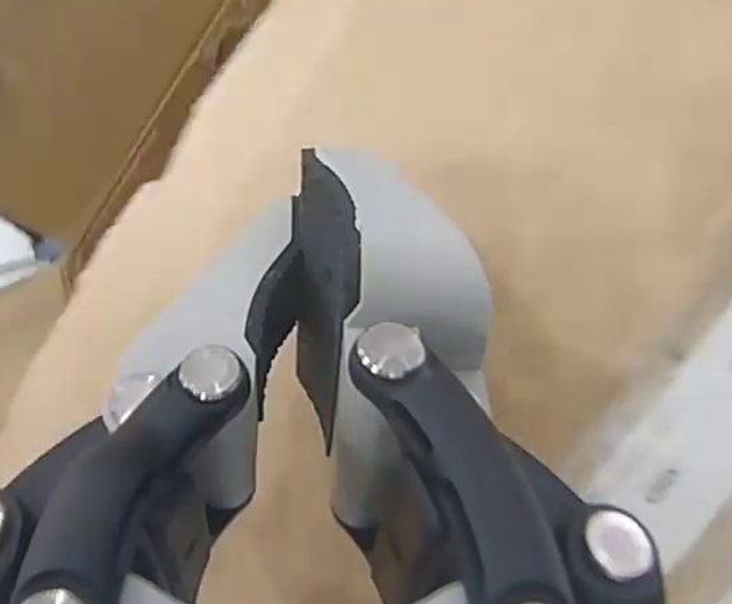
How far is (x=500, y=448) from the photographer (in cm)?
8.0

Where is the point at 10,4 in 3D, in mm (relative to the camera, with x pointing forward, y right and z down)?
(311, -190, -154)

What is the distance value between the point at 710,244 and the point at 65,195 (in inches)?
13.20

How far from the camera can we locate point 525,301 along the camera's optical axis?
0.457 feet

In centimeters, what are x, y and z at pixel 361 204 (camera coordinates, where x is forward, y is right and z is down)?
(10.4, -0.2, -1.5)

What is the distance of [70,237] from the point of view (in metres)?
0.366

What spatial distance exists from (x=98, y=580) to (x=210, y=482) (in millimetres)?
24

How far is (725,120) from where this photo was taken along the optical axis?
0.126 meters

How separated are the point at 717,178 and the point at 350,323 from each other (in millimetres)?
78

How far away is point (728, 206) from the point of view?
0.404 ft

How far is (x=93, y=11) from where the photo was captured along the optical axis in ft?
1.065

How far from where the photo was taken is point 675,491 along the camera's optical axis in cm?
16.4

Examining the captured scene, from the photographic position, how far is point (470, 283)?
0.099 meters

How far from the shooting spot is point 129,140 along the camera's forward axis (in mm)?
358

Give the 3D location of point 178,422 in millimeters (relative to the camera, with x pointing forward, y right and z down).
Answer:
(82, -24, 15)
